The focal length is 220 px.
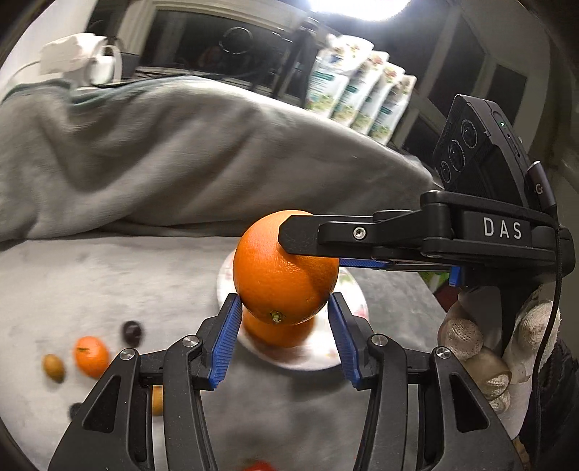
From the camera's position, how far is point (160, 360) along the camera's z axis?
0.07 meters

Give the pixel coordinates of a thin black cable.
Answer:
(546, 333)

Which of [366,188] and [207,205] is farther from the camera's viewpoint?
[366,188]

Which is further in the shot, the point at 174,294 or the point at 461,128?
the point at 174,294

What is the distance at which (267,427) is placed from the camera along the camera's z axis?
0.14 metres

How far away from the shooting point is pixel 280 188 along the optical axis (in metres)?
0.29

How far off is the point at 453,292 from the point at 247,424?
2.669 ft

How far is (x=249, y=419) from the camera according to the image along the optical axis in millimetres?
144

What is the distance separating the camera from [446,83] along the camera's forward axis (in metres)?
0.96

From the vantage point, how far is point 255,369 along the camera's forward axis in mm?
186

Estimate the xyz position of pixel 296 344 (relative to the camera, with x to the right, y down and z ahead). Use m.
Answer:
(0.010, 0.092, 0.185)

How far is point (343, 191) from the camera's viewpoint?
1.138 ft

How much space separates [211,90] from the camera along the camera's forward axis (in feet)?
0.64

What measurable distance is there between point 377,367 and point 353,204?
0.34 meters

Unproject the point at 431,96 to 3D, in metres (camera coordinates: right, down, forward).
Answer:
(1.008, -0.989, 1.041)

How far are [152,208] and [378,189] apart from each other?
36.6cm

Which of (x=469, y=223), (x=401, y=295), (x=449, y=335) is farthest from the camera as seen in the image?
(x=401, y=295)

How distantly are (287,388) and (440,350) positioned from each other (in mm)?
163
